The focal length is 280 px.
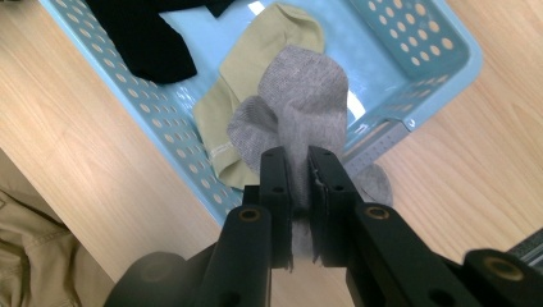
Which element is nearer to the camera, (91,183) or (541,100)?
(541,100)

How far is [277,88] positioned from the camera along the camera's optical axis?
0.14 m

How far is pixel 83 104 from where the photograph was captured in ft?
0.96

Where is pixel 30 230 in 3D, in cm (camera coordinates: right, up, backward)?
(-34.4, -11.0, -39.5)

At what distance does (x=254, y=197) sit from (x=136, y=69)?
0.20m

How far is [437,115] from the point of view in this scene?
10.19 inches

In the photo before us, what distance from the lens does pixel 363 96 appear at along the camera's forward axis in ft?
0.86

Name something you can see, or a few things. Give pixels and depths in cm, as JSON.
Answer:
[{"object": "black sock", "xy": [147, 39], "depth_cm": 25.5}, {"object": "beige sock", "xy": [256, 63], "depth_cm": 26.0}, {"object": "basket", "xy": [159, 147], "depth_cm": 20.2}, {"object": "grey sock", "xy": [305, 96], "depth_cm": 13.0}]

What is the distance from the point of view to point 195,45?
0.27 meters

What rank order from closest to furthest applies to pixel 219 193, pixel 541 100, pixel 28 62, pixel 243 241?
pixel 243 241, pixel 219 193, pixel 541 100, pixel 28 62

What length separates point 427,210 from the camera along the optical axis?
0.27 metres

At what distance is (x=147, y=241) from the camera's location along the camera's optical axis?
30.3 centimetres

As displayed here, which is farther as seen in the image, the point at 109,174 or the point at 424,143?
the point at 109,174

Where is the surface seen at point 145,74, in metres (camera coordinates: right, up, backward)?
(-0.110, 0.070, -0.244)

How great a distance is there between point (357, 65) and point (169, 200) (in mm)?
233

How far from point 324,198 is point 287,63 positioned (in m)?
0.09

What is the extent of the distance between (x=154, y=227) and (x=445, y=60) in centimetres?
30.9

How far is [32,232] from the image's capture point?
39.5 centimetres
